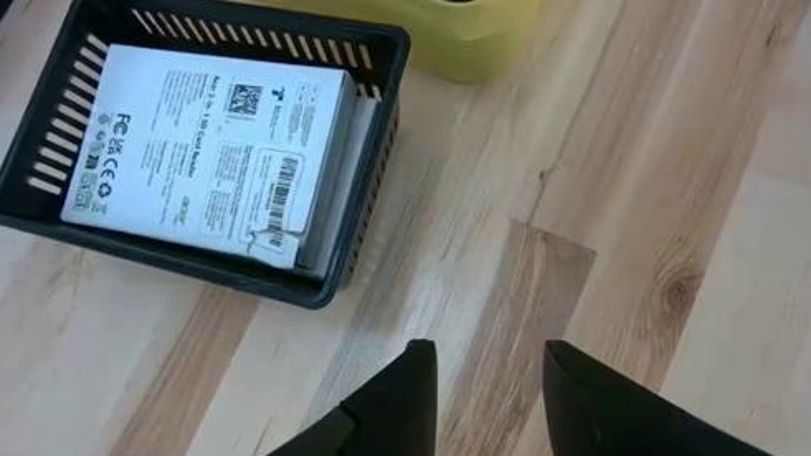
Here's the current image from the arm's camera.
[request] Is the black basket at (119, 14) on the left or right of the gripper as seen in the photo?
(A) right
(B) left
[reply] B
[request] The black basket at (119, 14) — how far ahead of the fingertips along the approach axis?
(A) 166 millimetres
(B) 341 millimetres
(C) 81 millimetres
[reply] A
